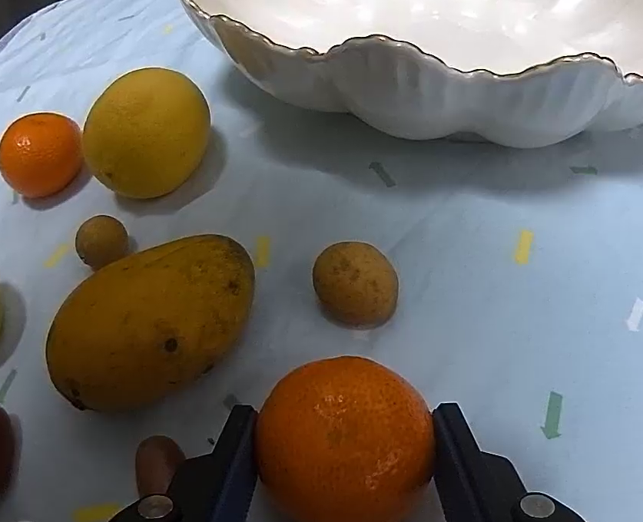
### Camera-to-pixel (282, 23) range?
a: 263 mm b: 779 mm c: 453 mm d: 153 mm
a

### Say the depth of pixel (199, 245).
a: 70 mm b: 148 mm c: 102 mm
b

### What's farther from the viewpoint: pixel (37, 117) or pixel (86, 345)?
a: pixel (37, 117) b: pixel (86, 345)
a

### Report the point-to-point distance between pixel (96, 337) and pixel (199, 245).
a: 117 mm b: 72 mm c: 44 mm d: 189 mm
c

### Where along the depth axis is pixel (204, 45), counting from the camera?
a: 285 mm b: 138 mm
a

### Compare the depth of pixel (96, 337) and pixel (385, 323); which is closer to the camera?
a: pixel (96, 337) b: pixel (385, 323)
a

